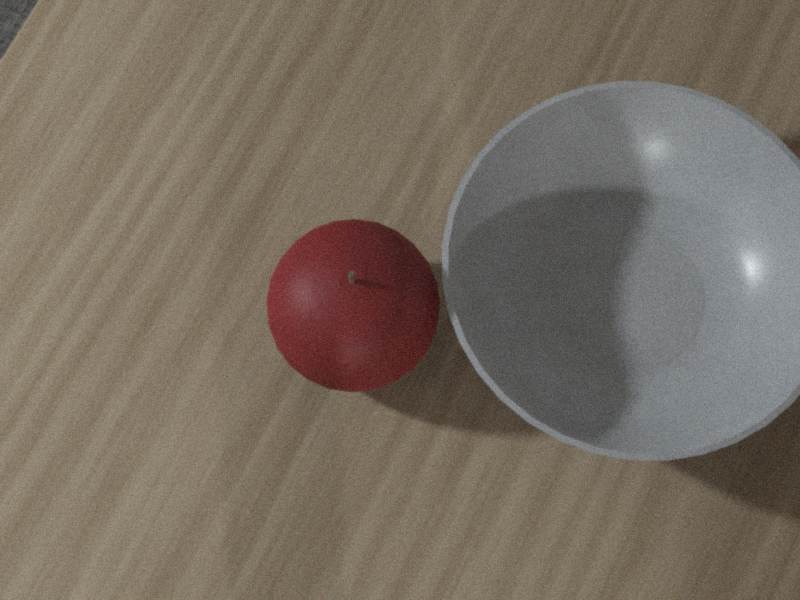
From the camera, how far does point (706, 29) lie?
0.853 meters

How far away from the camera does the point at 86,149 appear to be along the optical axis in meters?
0.831

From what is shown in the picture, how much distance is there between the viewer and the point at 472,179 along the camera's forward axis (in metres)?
0.772

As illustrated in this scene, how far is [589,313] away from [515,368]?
0.169ft

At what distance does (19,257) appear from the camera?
0.813m

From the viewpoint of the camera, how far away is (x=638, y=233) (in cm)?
81.5

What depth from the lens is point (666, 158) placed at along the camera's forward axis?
809 millimetres

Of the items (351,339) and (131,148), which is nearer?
(351,339)

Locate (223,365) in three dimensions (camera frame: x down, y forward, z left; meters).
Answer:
(0.031, 0.798, 0.083)

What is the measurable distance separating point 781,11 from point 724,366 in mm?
193

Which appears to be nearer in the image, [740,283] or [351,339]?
[351,339]

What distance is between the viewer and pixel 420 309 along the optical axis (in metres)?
0.745

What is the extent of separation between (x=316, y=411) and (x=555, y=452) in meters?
0.112

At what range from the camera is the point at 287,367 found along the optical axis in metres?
0.798

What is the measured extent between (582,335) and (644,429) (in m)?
0.058

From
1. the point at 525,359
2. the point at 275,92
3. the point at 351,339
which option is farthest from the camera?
the point at 275,92

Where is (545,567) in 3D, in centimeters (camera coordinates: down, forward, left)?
(12.1, 77.0, -6.6)

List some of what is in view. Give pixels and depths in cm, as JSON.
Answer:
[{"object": "bowl", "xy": [631, 270], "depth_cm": 81.0}]
